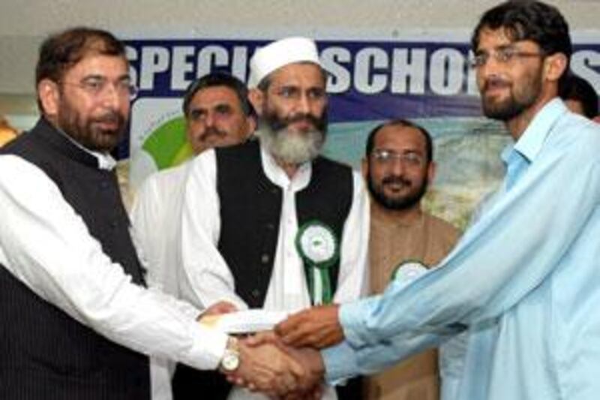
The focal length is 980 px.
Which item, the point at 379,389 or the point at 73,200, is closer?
the point at 73,200

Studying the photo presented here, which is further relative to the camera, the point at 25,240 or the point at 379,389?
the point at 379,389

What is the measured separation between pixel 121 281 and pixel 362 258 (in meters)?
0.87

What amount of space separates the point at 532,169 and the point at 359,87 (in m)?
2.63

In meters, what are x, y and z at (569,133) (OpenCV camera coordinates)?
(0.61, -0.15, 2.21)

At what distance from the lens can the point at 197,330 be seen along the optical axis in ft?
8.30

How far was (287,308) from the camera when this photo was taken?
294 centimetres

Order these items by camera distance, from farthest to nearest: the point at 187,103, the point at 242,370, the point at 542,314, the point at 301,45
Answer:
1. the point at 187,103
2. the point at 301,45
3. the point at 242,370
4. the point at 542,314

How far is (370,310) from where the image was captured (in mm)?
2441

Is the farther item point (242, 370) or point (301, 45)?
point (301, 45)

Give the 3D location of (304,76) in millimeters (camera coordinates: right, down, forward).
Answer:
(16, -394, 3123)

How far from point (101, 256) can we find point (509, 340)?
1.01 metres

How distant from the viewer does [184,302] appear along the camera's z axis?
9.46ft

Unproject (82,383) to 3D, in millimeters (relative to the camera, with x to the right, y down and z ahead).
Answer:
(-538, 453, 2416)

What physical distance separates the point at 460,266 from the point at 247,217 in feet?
3.08

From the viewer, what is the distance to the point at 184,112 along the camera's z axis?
13.9 feet

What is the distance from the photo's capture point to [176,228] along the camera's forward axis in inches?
136

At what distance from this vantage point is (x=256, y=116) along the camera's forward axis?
425 cm

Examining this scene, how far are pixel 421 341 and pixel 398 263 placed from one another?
33.7 inches

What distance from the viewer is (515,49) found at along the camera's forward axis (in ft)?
7.89

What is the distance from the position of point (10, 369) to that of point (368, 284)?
123 centimetres

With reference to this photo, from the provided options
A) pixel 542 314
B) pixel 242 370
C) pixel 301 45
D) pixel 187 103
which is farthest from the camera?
pixel 187 103

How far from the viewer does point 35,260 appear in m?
2.35
